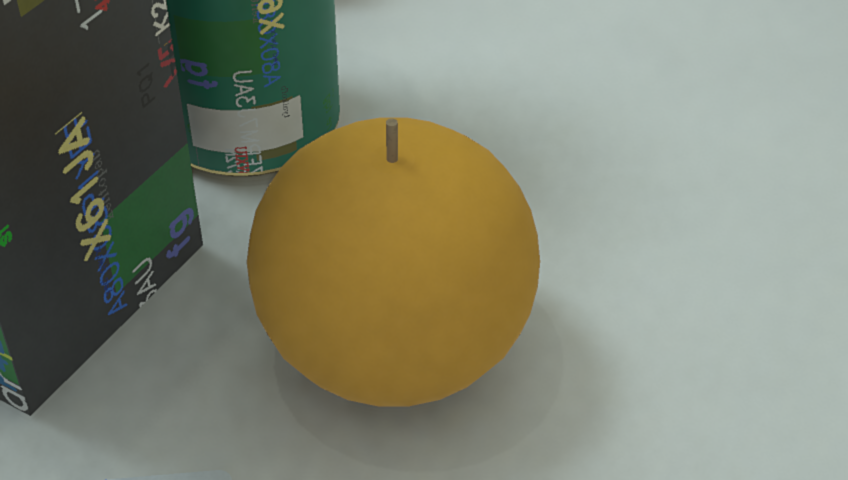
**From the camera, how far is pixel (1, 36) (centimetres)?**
25.8

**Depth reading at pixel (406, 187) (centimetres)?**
28.1

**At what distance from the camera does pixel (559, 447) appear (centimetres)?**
30.8

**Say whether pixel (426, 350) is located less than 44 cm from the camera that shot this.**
yes

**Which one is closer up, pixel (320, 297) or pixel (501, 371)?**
pixel (320, 297)

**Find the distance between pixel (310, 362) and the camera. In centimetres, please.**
29.0

